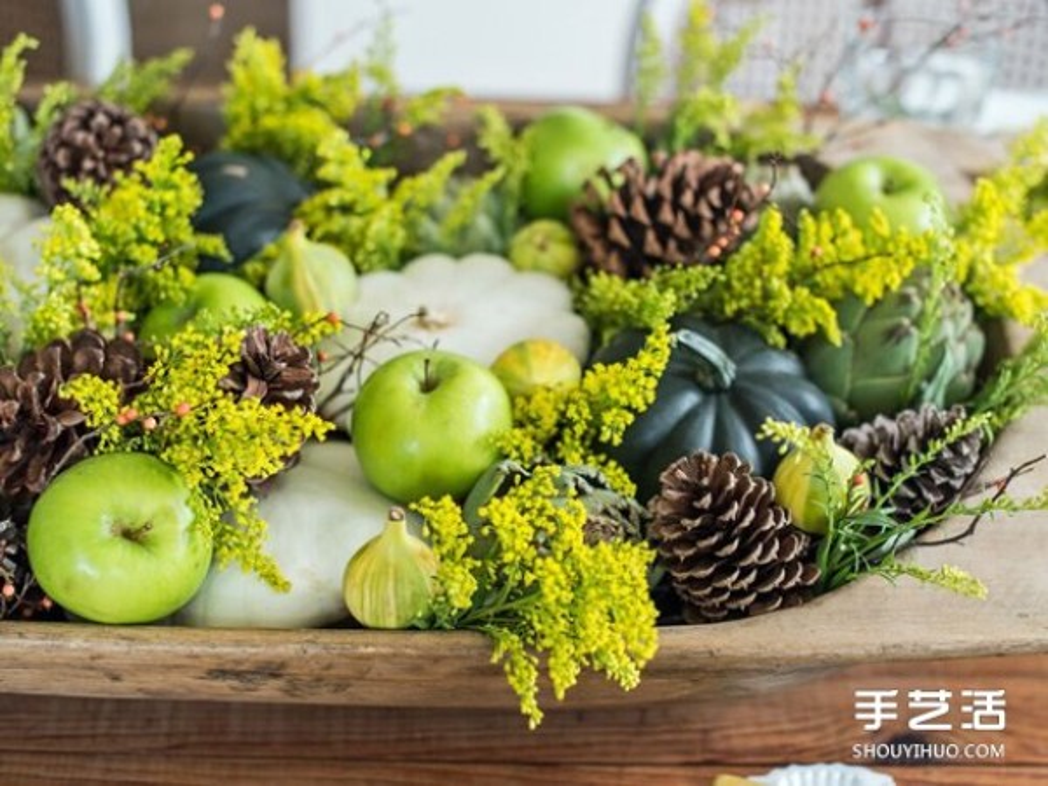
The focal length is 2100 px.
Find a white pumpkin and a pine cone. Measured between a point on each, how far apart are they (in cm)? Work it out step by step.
White pumpkin: pixel (456, 317), depth: about 113.7 cm
Pine cone: pixel (666, 213), depth: about 112.3 cm
Difference across the image: about 12.5 cm
Depth difference = 113.7 - 112.3 = 1.4 cm
Straight-line distance = sqrt(difference across the image^2 + depth difference^2) = sqrt(12.5^2 + 1.4^2) = 12.6 cm
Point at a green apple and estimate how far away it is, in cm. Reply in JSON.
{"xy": [117, 540], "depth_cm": 93.2}
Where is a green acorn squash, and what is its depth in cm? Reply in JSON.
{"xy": [713, 399], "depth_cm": 104.7}
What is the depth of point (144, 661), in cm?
92.4
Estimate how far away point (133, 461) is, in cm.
95.1
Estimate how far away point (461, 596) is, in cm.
92.3
